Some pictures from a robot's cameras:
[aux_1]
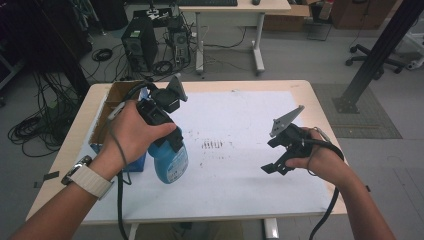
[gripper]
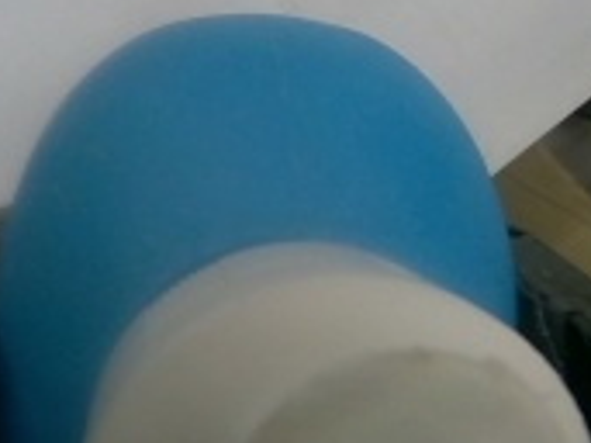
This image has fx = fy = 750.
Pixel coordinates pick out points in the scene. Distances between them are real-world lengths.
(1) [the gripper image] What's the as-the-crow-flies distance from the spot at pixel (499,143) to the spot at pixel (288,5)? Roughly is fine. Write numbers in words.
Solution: eleven centimetres
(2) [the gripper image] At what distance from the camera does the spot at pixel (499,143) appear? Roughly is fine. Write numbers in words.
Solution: thirty-six centimetres
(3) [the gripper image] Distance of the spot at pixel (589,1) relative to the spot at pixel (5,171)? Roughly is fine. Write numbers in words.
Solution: twenty-seven centimetres
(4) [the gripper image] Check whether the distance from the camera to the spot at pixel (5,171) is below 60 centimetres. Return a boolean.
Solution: true
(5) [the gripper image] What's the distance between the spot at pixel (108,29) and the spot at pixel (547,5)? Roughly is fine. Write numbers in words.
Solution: nineteen centimetres
